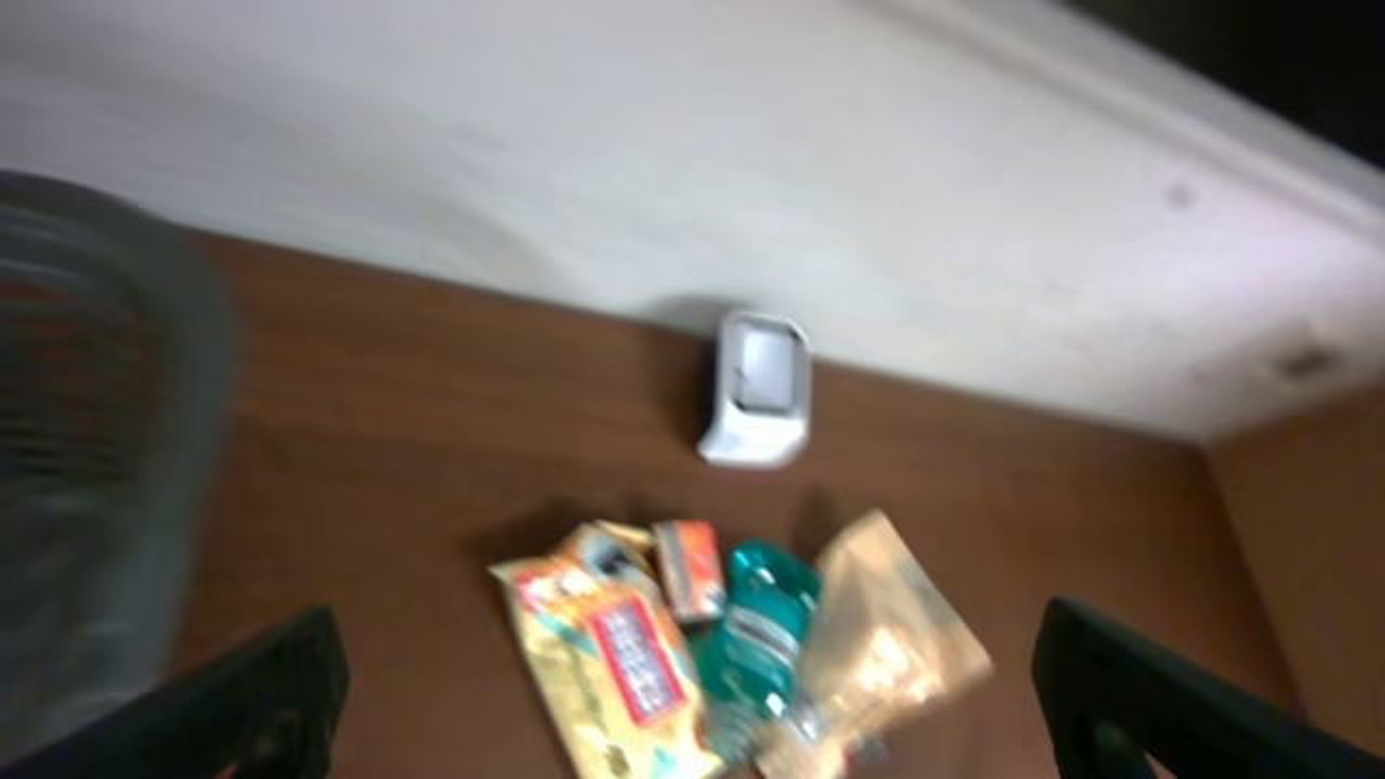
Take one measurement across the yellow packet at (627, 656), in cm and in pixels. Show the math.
Physical size: about 10.5 cm
Opposite edges: (542, 689), (679, 637)
Size in the image = sqrt((679 - 542)^2 + (689 - 637)^2) = 147 px
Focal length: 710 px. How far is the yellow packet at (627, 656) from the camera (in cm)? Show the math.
Distance = focal length * physical size / size in the image = 710 * 10.5 / 147 = 50.7 cm
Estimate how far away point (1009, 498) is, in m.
0.820
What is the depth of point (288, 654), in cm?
8.2
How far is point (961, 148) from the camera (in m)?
0.520
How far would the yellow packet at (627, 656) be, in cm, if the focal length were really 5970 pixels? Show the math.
Distance = focal length * physical size / size in the image = 5970 * 10.5 / 147 = 426.4 cm
